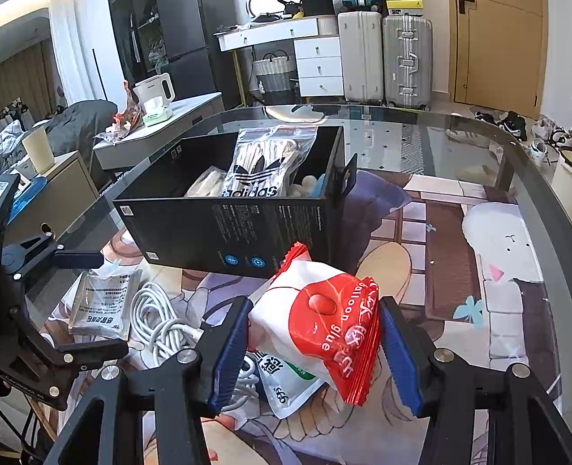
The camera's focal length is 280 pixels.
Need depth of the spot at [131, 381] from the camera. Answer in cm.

6.6 cm

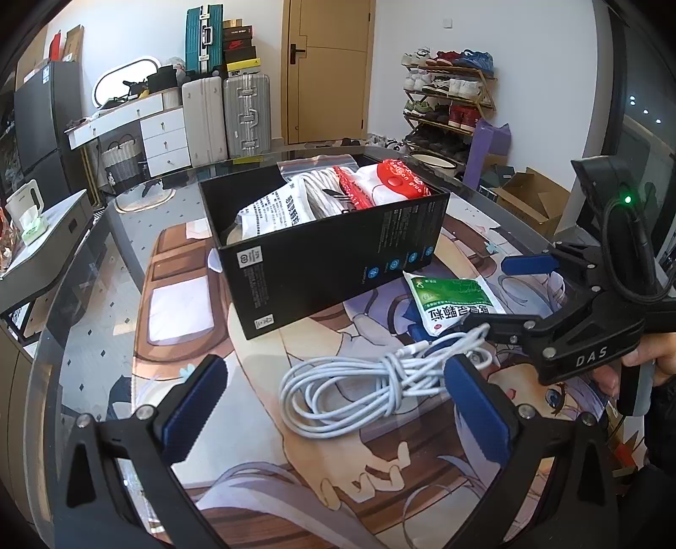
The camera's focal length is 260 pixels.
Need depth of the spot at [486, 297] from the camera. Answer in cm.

19.5 cm

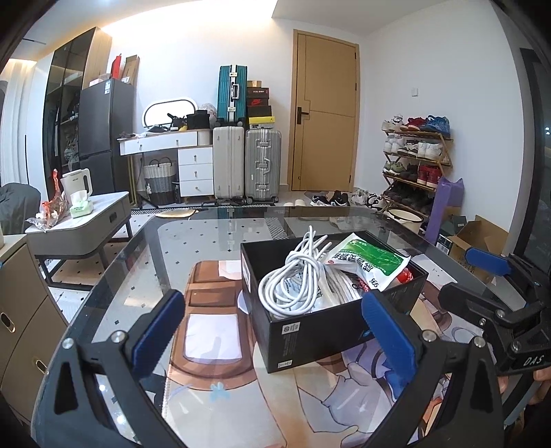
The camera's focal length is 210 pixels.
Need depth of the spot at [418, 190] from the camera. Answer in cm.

155.7 cm

